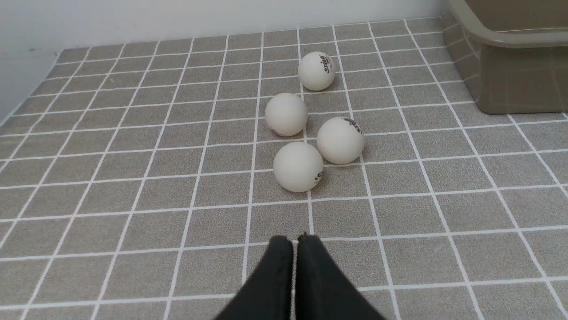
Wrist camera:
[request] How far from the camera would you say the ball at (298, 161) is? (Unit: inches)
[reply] 11.8
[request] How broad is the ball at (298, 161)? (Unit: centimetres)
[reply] 3.9
